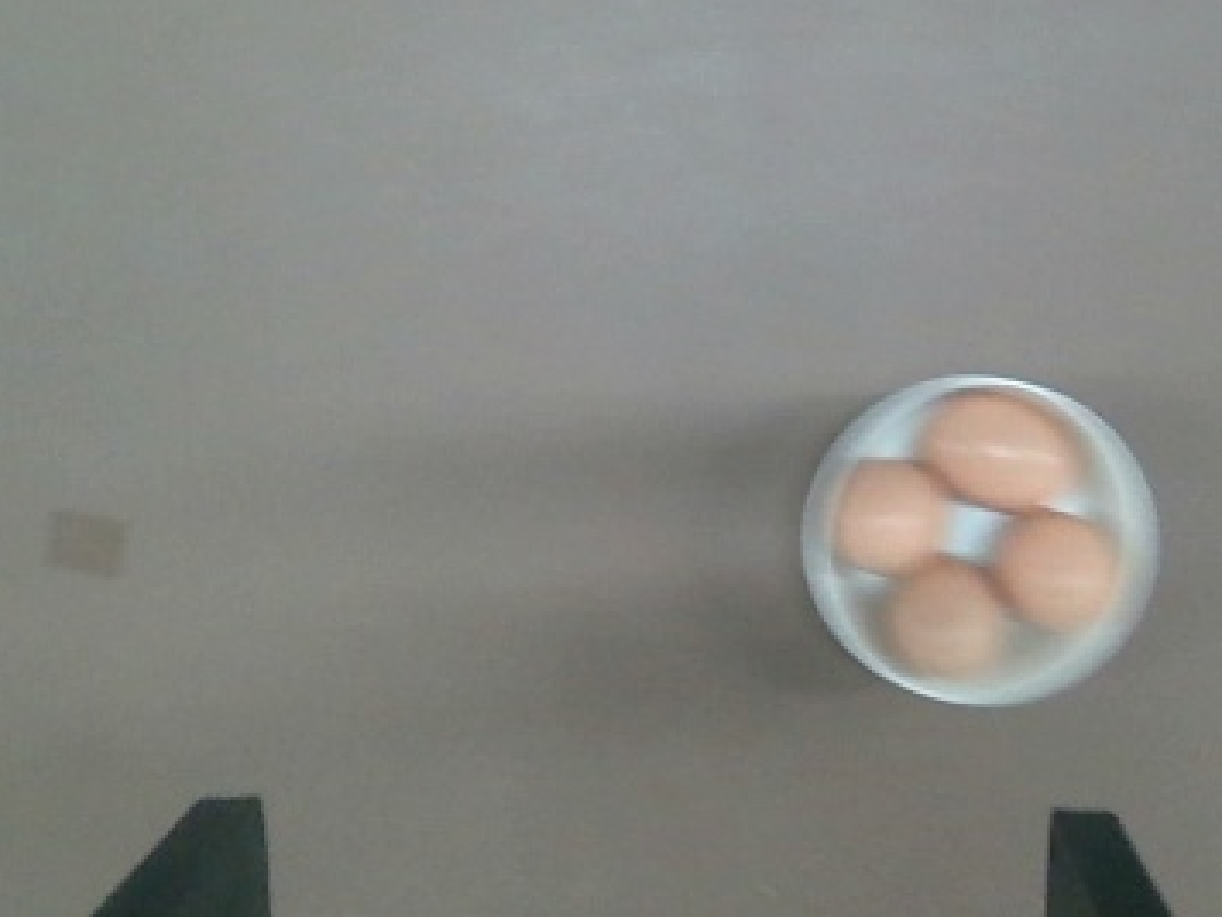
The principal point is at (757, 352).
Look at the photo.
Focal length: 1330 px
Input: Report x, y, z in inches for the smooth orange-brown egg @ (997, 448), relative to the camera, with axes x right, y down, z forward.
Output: [3.3, 1.3, 18.5]
